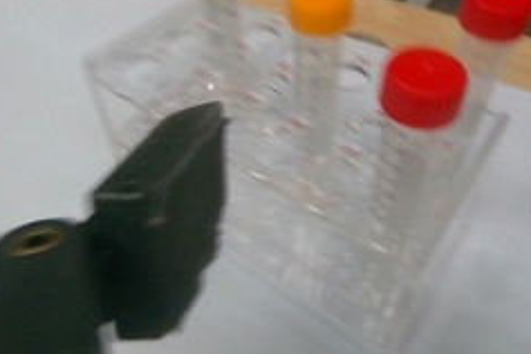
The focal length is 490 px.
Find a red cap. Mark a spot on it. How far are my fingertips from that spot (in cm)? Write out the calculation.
Where the fingertips would meet: pixel (373, 137), depth ≈ 11.2 cm
Red cap: pixel (426, 77), depth ≈ 11.5 cm
Forward = object depth - fingertip depth = 11.5 - 11.2 = 0.3 cm
Right of the fingertips ≈ 1.3 cm
Down from the fingertips ≈ -1.4 cm
Total distance = √(forward² + right² + down²) = √(0.3² + 1.3² + (-1.4)²) = 1.9 cm
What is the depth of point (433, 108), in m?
0.114
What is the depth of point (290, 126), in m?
0.182
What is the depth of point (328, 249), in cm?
21.6
